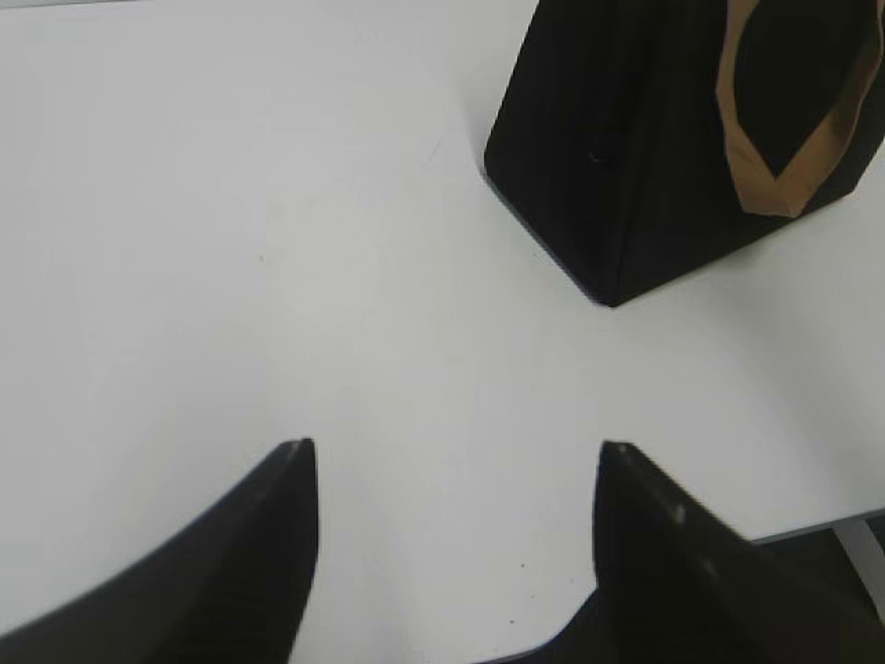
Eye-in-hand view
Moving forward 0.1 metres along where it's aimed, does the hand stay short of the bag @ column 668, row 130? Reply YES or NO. YES
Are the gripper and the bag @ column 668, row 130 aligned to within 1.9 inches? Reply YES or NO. NO
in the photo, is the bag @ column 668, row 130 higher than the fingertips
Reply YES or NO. YES
